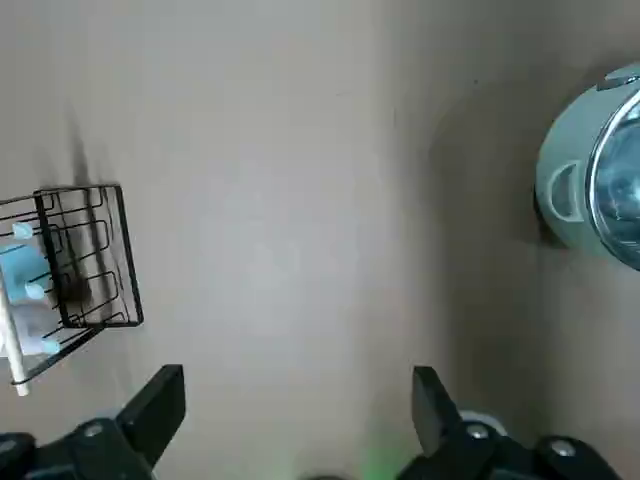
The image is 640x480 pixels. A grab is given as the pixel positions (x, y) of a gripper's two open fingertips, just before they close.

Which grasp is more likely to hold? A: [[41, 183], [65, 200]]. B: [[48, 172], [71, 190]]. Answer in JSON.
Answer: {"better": "A", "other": "slips"}

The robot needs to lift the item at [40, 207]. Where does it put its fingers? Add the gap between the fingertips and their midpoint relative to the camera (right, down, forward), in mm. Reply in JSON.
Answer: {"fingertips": [[42, 181], [64, 202]], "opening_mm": 39, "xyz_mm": [-368, -74, 527]}

